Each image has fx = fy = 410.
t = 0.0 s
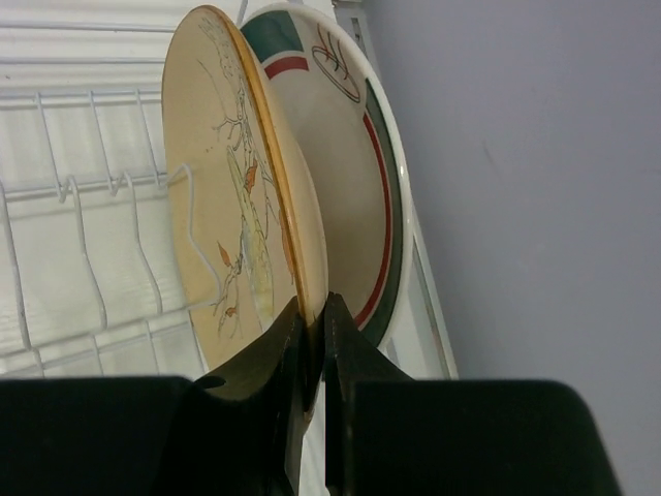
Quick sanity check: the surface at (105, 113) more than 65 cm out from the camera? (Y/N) N
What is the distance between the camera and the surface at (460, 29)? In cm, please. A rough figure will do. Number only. 35
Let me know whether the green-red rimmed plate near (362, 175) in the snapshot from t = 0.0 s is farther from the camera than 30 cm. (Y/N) N
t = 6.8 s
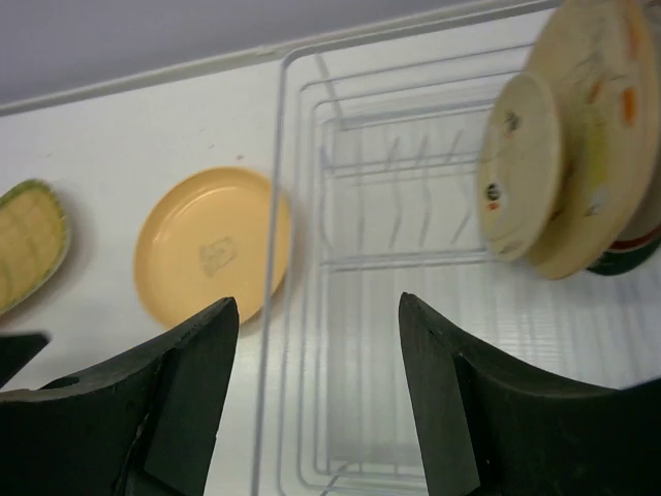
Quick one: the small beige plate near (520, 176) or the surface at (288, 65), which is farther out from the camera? surface at (288, 65)
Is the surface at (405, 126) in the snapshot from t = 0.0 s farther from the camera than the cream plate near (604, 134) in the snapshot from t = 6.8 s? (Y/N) Y
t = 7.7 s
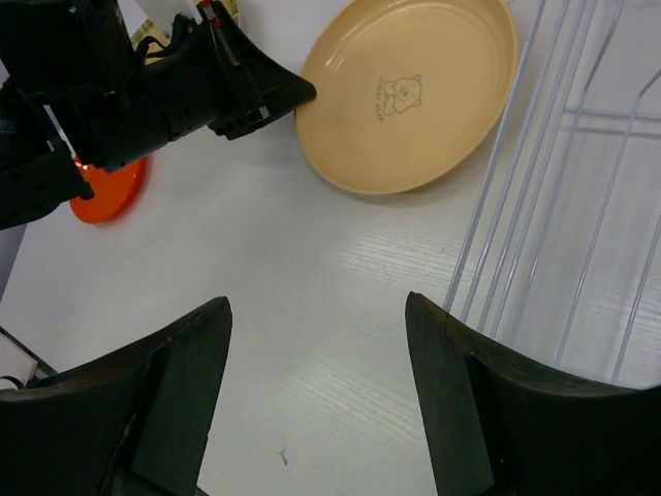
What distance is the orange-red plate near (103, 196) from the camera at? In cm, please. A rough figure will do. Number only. 55
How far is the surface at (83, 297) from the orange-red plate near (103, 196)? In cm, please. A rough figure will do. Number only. 14
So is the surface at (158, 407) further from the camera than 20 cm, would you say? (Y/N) N
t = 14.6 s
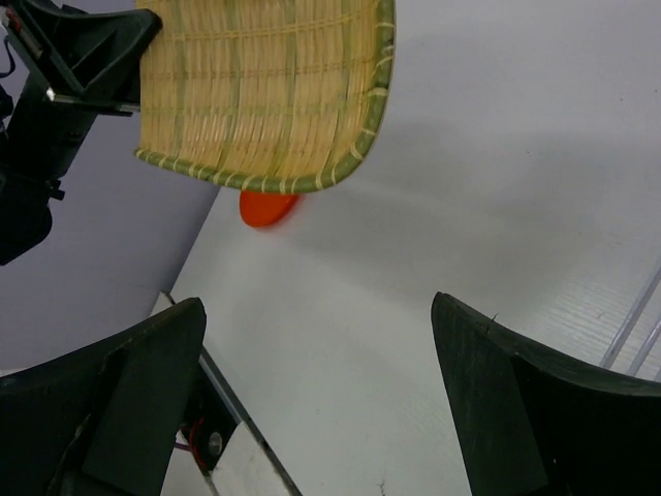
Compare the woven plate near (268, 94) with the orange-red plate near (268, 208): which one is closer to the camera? woven plate
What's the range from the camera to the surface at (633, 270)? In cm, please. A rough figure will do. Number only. 27
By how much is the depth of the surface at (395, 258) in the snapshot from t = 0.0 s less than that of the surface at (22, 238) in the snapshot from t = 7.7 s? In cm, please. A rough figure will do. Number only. 50
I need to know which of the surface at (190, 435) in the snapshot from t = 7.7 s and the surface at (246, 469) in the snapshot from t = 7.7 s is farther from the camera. surface at (246, 469) in the snapshot from t = 7.7 s
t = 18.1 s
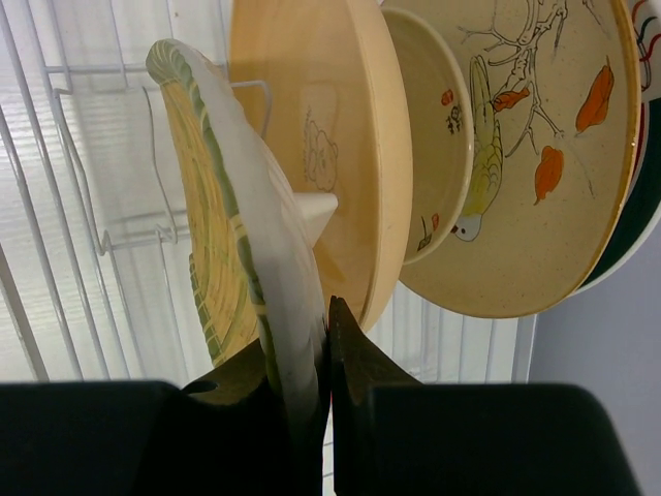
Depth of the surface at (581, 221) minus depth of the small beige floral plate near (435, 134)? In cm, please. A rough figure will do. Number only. -4
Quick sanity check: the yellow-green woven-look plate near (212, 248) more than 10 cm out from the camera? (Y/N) Y
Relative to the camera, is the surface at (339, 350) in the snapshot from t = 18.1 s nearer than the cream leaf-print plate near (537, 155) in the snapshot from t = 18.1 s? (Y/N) Y
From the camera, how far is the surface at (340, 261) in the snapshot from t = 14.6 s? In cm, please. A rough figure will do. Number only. 48
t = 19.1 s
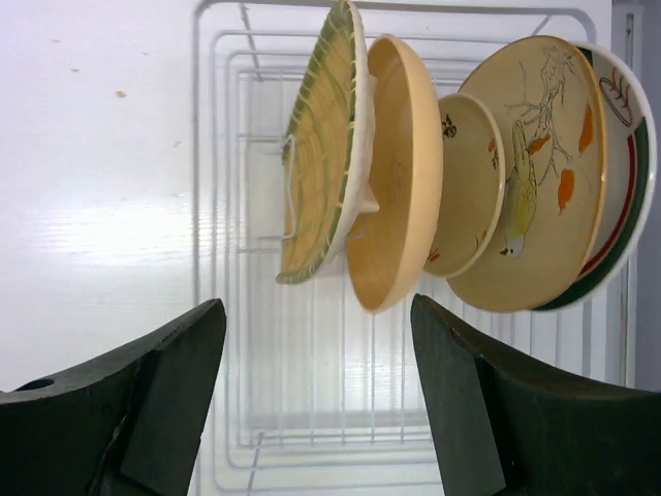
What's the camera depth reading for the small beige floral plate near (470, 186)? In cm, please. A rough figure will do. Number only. 33
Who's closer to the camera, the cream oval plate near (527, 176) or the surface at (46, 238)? cream oval plate near (527, 176)
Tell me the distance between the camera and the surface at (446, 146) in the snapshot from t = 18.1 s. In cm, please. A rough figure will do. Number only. 22
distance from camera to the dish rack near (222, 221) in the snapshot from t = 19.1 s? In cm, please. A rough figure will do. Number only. 41
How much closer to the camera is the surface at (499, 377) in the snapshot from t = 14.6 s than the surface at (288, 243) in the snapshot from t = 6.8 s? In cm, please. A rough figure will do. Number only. 36
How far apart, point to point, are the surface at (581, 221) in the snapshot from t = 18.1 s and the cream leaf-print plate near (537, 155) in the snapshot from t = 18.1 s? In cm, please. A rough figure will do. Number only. 4
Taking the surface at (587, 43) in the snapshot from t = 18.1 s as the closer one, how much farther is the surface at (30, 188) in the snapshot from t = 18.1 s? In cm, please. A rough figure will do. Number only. 9
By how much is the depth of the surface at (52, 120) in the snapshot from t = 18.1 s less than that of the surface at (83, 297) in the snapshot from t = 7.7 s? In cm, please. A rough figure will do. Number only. 29
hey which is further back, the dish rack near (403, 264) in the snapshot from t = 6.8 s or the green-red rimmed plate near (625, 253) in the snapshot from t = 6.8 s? dish rack
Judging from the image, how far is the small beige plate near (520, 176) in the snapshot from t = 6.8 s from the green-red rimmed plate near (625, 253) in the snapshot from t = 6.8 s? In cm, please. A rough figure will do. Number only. 10
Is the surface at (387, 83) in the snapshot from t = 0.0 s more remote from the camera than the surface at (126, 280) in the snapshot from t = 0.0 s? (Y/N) Y
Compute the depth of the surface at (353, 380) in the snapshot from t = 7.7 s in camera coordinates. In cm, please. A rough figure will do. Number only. 34
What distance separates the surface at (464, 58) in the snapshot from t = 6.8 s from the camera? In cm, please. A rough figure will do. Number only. 47
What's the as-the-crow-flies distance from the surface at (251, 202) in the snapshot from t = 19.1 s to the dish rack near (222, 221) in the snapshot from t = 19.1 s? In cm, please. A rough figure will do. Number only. 3
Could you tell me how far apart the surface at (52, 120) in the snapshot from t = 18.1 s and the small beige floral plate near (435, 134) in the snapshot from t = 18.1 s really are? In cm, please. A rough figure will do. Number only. 24
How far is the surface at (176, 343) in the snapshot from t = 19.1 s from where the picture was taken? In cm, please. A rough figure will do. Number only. 10
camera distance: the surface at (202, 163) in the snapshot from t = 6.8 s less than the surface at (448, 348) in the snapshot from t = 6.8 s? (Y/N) N
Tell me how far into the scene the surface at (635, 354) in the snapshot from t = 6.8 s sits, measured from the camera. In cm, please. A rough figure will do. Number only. 34
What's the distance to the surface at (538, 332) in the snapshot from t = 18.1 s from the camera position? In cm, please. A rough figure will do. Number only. 51
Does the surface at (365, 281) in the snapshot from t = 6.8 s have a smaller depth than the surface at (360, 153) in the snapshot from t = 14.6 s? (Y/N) N
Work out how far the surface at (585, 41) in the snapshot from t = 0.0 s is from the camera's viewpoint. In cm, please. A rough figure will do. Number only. 27
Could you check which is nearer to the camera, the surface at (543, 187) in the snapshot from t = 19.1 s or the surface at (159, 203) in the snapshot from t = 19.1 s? surface at (543, 187) in the snapshot from t = 19.1 s
